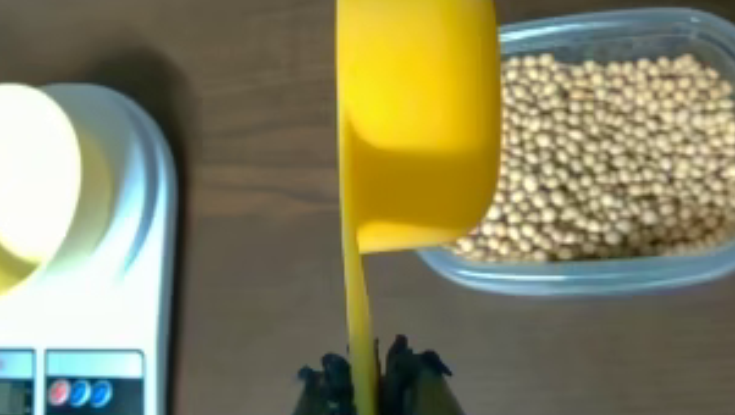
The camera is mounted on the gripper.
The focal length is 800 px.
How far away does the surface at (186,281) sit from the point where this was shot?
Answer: 18 in
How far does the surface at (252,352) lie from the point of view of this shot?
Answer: 17 in
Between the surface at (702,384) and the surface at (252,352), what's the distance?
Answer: 9 in
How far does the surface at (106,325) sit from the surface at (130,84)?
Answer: 6 in
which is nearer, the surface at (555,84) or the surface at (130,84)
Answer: The surface at (555,84)
